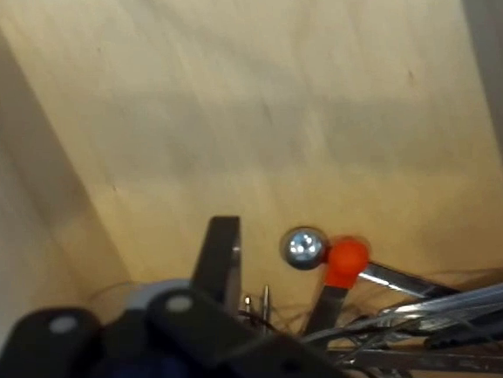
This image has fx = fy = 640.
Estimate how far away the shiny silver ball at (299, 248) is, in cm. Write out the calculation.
Real size ≈ 2.1 cm
Edges: (282, 248), (326, 248)
Size in the image = 326 - 282 = 44 px
Distance = focal length × real size / size in the image = 640 × 2.1 / 44 = 30.5 cm
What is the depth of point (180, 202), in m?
0.295
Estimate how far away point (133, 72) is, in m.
0.273
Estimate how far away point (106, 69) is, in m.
0.271
